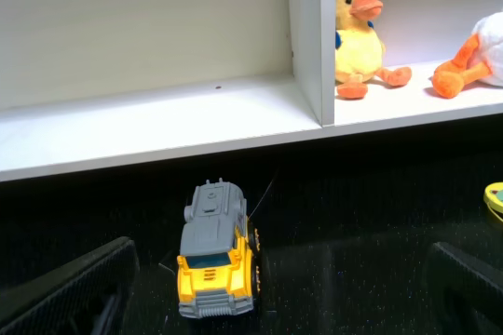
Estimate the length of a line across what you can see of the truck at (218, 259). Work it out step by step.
Physical size ≈ 11.5 cm
Endpoints: (218, 180), (218, 315)
Size in the image = 315 - 180 = 135 px
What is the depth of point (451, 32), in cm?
41.7
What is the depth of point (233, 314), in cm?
22.4
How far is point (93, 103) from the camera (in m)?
0.44
